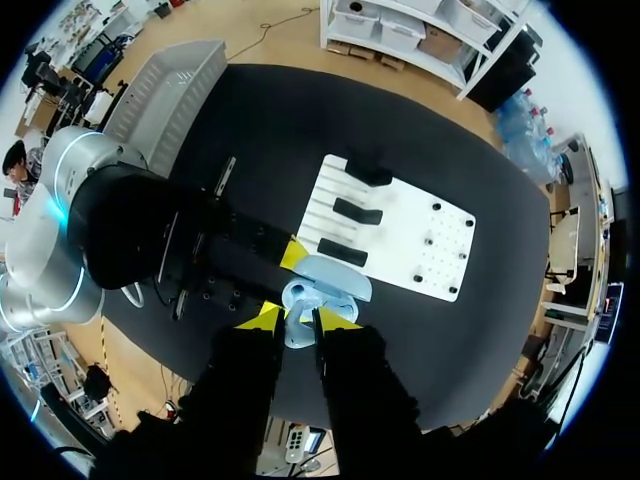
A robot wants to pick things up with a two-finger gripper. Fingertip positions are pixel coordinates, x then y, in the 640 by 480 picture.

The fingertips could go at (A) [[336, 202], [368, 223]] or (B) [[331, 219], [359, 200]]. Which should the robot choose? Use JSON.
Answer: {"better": "B", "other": "too_narrow"}

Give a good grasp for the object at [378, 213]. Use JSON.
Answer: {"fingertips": [[350, 227], [358, 200]]}

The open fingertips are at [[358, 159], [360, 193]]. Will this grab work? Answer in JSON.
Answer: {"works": true}

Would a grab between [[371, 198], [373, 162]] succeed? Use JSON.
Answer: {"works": true}

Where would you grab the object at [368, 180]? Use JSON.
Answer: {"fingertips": [[362, 191], [368, 163]]}

